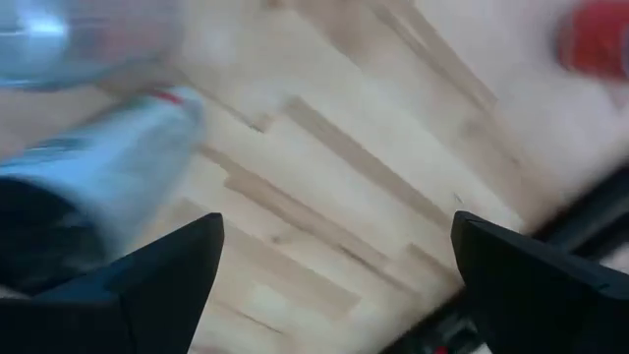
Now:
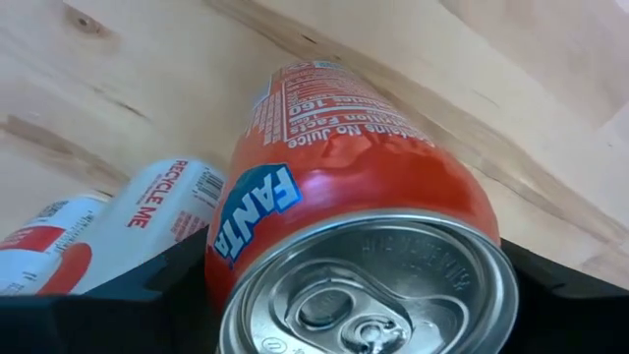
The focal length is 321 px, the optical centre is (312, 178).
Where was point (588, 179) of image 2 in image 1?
[468, 46]
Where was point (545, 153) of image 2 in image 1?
[435, 14]
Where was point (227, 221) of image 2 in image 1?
on the gripper
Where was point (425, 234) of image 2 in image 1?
moved
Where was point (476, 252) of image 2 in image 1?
on the gripper
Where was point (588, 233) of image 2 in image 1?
[470, 102]
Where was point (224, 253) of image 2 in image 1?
on the gripper
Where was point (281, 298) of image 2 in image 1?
out of view
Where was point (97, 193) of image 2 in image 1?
out of view
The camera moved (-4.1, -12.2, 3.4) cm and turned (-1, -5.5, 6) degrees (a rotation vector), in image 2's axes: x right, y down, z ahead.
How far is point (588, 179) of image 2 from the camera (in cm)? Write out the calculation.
Match in image 1: (468, 46)
Lens distortion: small
Without the rotation = (468, 46) rotated by (1, 5.5, -6) degrees = (493, 14)
Disparity in y = 14 − 179 = -165 px
Pixels from centre = 14 − 178 = -164 px
Depth = (focal length × move down − pixels from centre × move ahead) ÷ disparity = (321 × (-12.2) − (-164) × 3.4) ÷ (-165) = (-3916.2 − (-557.6)) ÷ (-165) = -3358.6 ÷ (-165) = 20.4 cm
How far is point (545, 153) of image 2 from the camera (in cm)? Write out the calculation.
Match in image 1: (435, 14)
Lens distortion: small
Without the rotation = (435, 14) rotated by (1, 5.5, -6) degrees = (454, -14)
Disparity in y = -14 − 153 = -167 px
Pixels from centre = -14 − 178 = -192 px
Depth = (focal length × move down − pixels from centre × move ahead) ÷ disparity = (321 × (-12.2) − (-192) × 3.4) ÷ (-167) = (-3916.2 − (-652.8)) ÷ (-167) = -3263.4 ÷ (-167) = 19.5 cm
